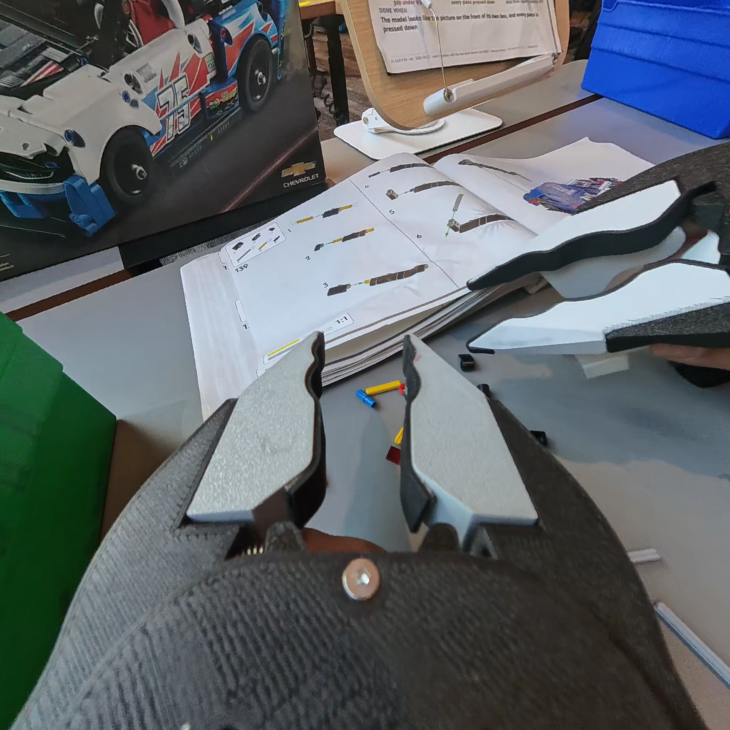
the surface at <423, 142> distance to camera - 437 mm
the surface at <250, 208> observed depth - 364 mm
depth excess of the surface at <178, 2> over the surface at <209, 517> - 180 mm
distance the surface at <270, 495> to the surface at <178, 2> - 383 mm
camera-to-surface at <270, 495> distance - 66 mm
